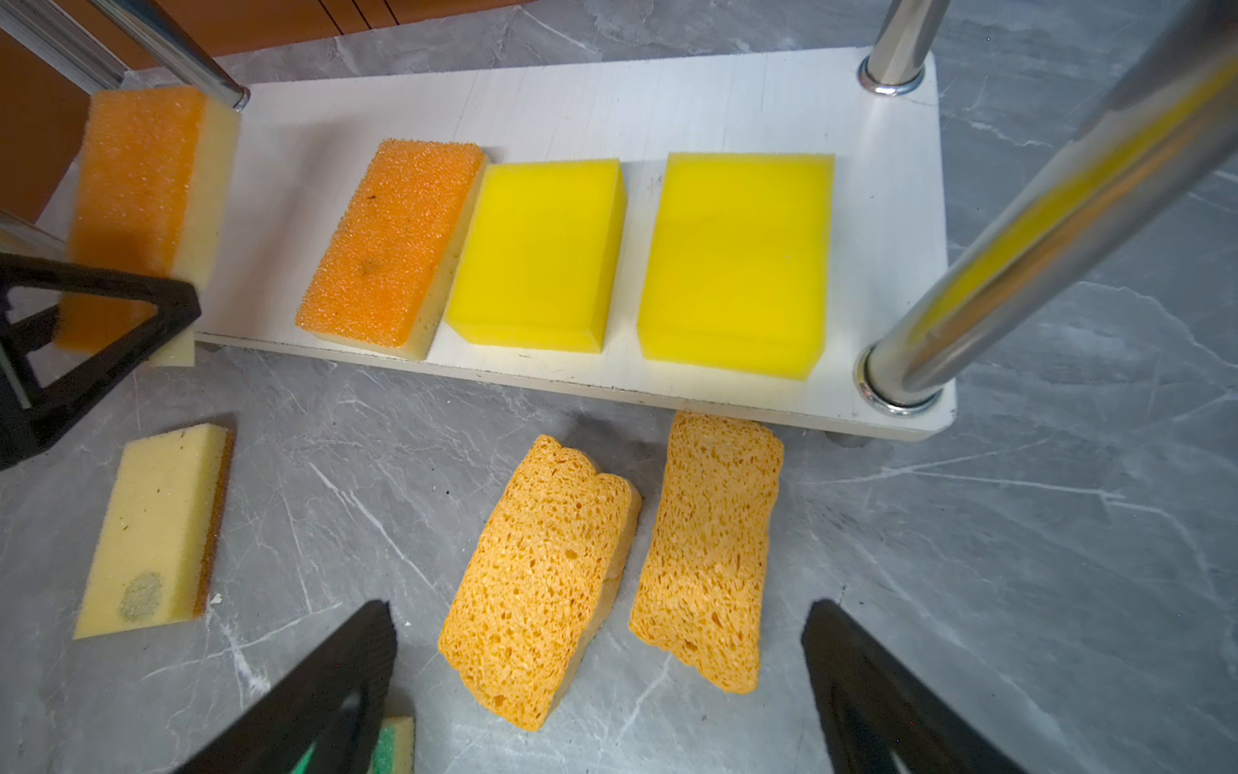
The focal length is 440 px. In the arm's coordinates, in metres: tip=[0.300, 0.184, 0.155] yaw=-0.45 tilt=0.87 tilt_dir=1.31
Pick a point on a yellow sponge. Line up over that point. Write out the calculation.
Yellow sponge: at (732, 304)
Going straight down, the gripper lands at: (655, 589)
Gap right in the image ≈ 0.041 m
Gap up in the image ≈ 0.096 m
Image right, in the arm's axes = (cos(yaw), sin(yaw)) = (cos(-0.45), sin(-0.45)) = (0.900, -0.435)
Image up, in the arm's axes = (-sin(yaw), cos(yaw)) = (0.435, 0.900)
Move = gap right * image right + gap up * image up = 0.041 * (0.900, -0.435) + 0.096 * (0.435, 0.900) = (0.079, 0.069) m
New position = tip + move = (0.300, 0.184) + (0.079, 0.069) = (0.379, 0.253) m
Length of the move = sqrt(0.079^2 + 0.069^2) = 0.105 m
Lined up already (within 0.02 m)? 0.105 >= 0.02, so no
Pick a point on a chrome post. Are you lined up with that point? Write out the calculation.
Chrome post: at (1033, 253)
Going straight down, the gripper lands at: (655, 589)
Gap right in the image ≈ 0.097 m
Gap up in the image ≈ 0.067 m
Image right, in the arm's axes = (cos(yaw), sin(yaw)) = (cos(-0.45), sin(-0.45)) = (0.900, -0.435)
Image up, in the arm's axes = (-sin(yaw), cos(yaw)) = (0.435, 0.900)
Move = gap right * image right + gap up * image up = 0.097 * (0.900, -0.435) + 0.067 * (0.435, 0.900) = (0.116, 0.018) m
New position = tip + move = (0.300, 0.184) + (0.116, 0.018) = (0.416, 0.202) m
Length of the move = sqrt(0.116^2 + 0.018^2) = 0.117 m
Lined up (within 0.02 m)? 0.117 >= 0.02, so no
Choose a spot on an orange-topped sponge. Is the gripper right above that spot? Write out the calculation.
Orange-topped sponge: at (376, 297)
Going straight down, the gripper lands at: (655, 589)
Gap right in the image ≈ -0.128 m
Gap up in the image ≈ 0.126 m
Image right, in the arm's axes = (cos(yaw), sin(yaw)) = (cos(-0.45), sin(-0.45)) = (0.900, -0.435)
Image up, in the arm's axes = (-sin(yaw), cos(yaw)) = (0.435, 0.900)
Move = gap right * image right + gap up * image up = -0.128 * (0.900, -0.435) + 0.126 * (0.435, 0.900) = (-0.060, 0.169) m
New position = tip + move = (0.300, 0.184) + (-0.060, 0.169) = (0.240, 0.353) m
Length of the move = sqrt((-0.060)^2 + 0.169^2) = 0.179 m
Lined up (within 0.02 m)? 0.179 >= 0.02, so no
